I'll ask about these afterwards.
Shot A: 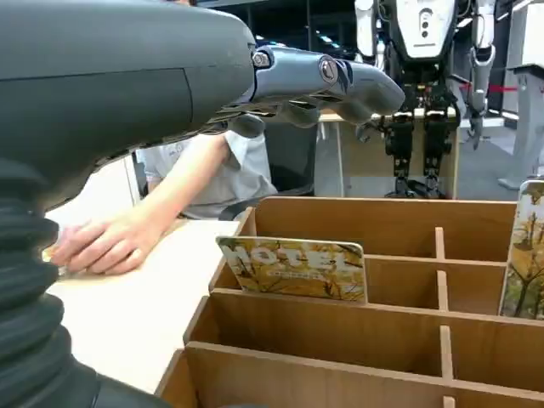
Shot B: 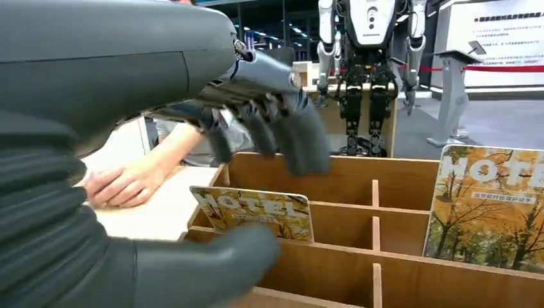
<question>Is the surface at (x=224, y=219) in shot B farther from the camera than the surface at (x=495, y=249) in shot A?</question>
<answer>No</answer>
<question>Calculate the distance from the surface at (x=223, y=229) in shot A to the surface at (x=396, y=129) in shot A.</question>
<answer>164.5 cm</answer>
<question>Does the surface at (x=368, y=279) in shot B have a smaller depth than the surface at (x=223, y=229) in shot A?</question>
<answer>Yes</answer>
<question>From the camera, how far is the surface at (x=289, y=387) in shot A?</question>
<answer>13.0 cm</answer>
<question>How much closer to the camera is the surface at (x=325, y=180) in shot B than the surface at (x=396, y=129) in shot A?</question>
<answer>178.5 cm</answer>
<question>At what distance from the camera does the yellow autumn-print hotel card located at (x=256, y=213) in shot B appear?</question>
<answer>12.2 cm</answer>
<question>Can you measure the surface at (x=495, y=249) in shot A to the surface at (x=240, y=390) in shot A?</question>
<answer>12.5 cm</answer>
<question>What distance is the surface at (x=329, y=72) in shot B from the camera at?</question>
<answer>202.1 cm</answer>
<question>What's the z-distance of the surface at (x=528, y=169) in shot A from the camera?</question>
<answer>249.7 cm</answer>
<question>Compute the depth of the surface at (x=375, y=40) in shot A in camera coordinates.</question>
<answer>185.3 cm</answer>
